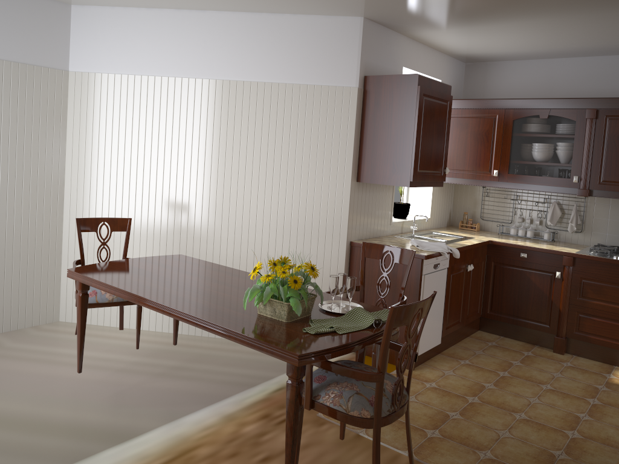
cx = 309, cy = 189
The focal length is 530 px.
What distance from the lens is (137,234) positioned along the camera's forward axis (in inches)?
161

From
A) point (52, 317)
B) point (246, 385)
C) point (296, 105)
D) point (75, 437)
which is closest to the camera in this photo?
point (75, 437)

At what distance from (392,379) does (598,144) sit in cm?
304

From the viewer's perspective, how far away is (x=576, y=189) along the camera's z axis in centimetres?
429

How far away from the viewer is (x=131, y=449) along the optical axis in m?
2.52

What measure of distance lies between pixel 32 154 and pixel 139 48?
111 centimetres

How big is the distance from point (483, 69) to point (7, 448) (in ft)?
15.6

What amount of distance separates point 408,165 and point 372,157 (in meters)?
0.30

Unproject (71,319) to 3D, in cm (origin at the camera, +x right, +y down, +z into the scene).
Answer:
(-187, 103, 420)

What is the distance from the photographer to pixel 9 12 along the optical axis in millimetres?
3723

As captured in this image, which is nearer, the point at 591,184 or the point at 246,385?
the point at 246,385

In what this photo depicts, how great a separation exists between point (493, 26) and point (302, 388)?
302 centimetres

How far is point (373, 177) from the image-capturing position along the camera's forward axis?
12.7 ft

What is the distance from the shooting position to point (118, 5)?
3974 millimetres

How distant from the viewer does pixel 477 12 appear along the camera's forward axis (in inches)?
139

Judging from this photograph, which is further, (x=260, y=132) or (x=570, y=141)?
(x=570, y=141)

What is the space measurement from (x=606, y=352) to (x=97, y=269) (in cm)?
370

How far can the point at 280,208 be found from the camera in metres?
3.97

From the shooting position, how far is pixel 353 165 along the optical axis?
3907 mm

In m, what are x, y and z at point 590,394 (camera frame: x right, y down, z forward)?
(1.83, 1.34, 3.49)

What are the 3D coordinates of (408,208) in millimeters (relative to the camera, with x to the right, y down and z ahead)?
(876, 167, 4737)

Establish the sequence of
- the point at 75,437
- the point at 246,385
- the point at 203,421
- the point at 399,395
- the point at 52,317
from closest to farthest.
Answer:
1. the point at 399,395
2. the point at 75,437
3. the point at 203,421
4. the point at 246,385
5. the point at 52,317

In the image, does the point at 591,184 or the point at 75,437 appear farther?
the point at 591,184
